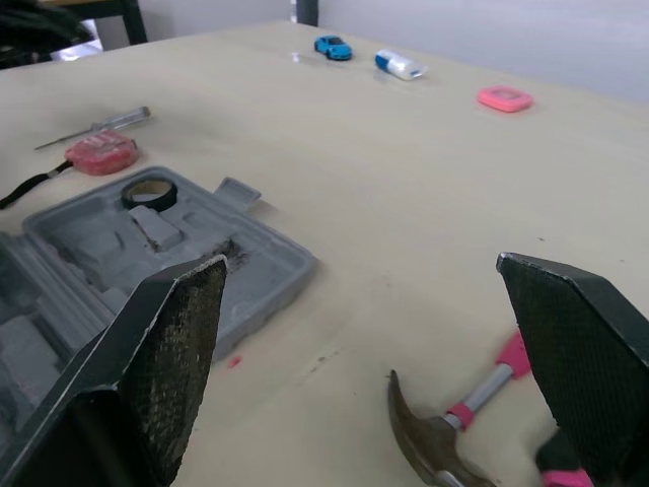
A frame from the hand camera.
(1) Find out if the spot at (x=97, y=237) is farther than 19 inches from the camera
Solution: No.
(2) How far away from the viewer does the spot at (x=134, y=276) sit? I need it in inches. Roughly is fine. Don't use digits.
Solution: Ten inches.
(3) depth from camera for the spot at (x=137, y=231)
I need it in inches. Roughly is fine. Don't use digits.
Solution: Twelve inches.
